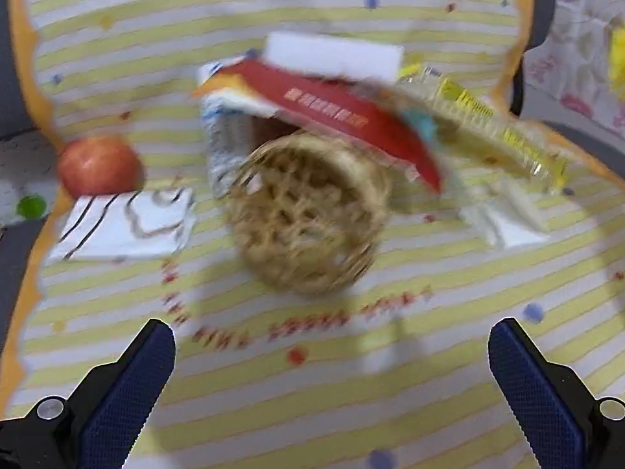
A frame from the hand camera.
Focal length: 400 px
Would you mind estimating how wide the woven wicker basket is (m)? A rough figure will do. ~0.08 m
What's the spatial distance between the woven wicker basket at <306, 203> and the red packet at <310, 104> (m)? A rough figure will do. ~0.06 m
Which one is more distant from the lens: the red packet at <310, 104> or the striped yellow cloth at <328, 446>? the red packet
